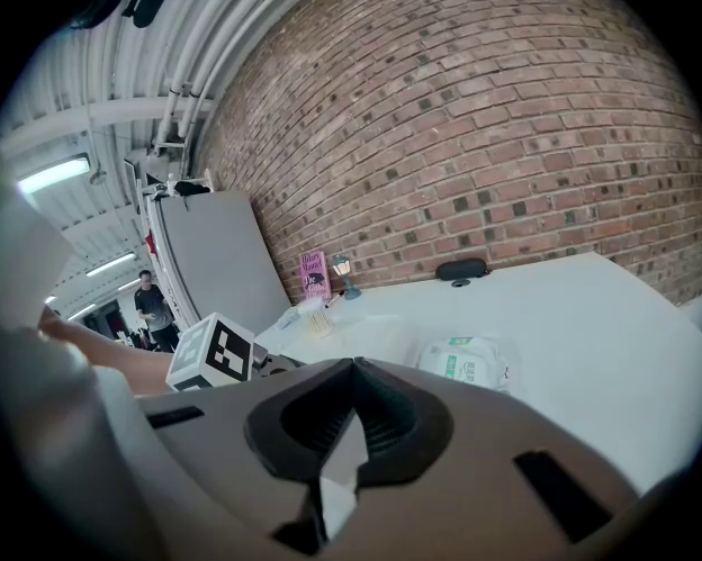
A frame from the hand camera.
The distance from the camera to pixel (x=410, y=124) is 16.5 inches.
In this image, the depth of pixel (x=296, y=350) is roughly 12.7 inches.
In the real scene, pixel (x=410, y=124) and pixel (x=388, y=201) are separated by 11.0 inches, point to point.
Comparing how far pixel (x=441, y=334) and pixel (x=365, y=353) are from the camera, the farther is pixel (x=441, y=334).
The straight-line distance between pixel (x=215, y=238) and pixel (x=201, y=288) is 10.1 inches.
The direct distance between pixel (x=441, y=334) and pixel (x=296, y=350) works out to 11.8 inches.
